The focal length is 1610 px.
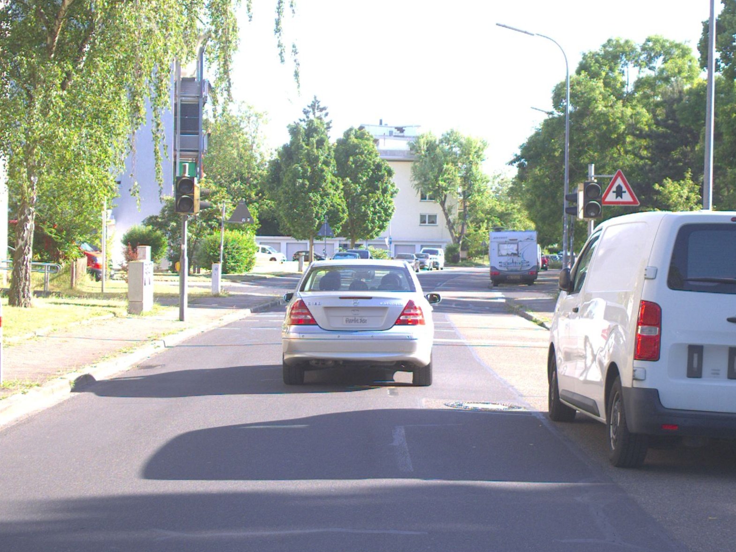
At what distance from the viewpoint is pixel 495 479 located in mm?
10846

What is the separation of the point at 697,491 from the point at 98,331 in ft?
57.7

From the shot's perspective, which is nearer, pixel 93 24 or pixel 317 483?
pixel 317 483

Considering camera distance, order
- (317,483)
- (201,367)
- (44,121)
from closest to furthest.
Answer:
(317,483), (201,367), (44,121)

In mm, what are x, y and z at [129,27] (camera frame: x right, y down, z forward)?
(-4111, -4251, 27649)

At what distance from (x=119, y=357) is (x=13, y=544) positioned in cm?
1352

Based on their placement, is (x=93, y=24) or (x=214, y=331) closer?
(x=214, y=331)

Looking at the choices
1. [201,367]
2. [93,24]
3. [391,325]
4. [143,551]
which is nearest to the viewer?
[143,551]

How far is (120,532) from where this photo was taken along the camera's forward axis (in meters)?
8.75

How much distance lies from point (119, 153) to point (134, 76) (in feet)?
6.09

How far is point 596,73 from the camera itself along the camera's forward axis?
7414 cm

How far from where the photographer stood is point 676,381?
11.0 metres

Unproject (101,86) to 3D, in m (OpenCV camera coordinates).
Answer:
(-5.16, -3.64, 31.07)

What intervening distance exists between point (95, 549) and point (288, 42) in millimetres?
23413

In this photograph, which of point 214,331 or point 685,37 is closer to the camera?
point 214,331

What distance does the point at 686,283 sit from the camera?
11030 mm

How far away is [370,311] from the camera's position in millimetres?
16790

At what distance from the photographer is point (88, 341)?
24.4 meters

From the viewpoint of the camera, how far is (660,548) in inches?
336

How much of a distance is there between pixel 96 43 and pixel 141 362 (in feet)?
37.2

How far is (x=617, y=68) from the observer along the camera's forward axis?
74946mm

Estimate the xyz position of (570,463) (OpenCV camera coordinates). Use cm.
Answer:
(149, 137, 1190)

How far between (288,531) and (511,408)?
24.6 ft
